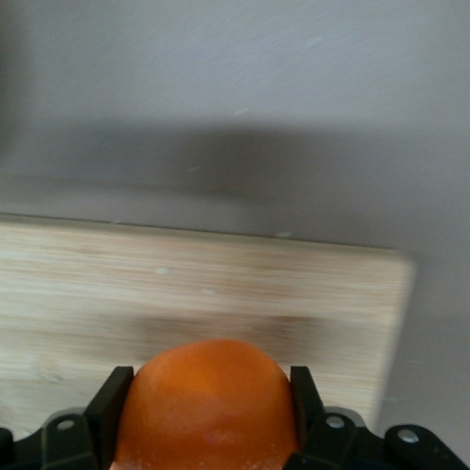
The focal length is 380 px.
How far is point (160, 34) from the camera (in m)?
0.16
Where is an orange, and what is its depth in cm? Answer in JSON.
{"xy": [209, 405], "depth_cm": 11.9}
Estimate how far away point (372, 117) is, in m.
0.17
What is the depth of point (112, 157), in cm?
17.5
